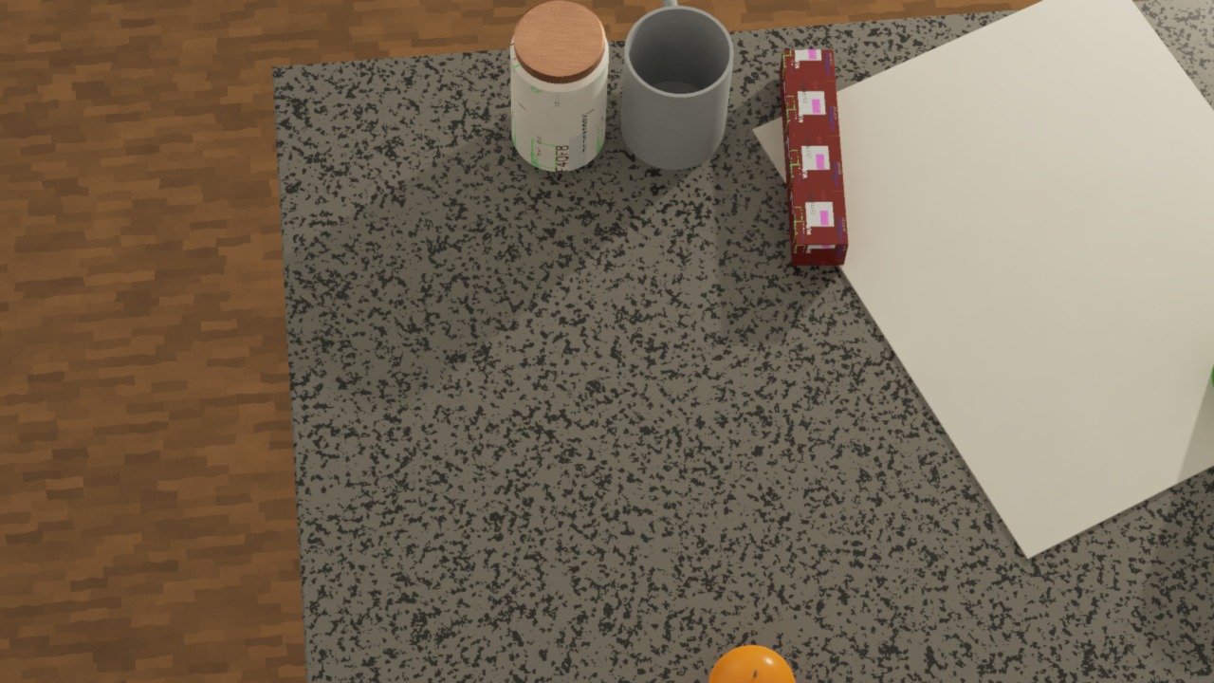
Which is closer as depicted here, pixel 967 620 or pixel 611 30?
pixel 967 620

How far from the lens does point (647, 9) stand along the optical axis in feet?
10.288

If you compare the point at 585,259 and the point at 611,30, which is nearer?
the point at 585,259

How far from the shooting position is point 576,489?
1939mm

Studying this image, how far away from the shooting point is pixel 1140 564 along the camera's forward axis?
1921mm

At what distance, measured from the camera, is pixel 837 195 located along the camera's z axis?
2.019m

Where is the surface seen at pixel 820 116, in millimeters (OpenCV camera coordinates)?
(175, -184, 2053)

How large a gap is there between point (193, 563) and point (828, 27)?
104.9 centimetres

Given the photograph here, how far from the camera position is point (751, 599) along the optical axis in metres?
1.901

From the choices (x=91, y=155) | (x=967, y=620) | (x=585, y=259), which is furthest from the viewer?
(x=91, y=155)

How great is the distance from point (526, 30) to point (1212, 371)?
606mm

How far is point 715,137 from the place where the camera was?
2.056 metres

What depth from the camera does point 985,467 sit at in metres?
1.953

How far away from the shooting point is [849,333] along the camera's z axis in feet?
6.581

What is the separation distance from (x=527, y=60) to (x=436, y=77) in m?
0.184

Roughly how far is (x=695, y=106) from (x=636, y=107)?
52 millimetres

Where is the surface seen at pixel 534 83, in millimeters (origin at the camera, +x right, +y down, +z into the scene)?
(-57, -201, 1955)

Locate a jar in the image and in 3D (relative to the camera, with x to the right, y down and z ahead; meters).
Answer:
[559,85], at (-0.037, -0.199, 1.952)

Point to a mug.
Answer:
[675, 66]
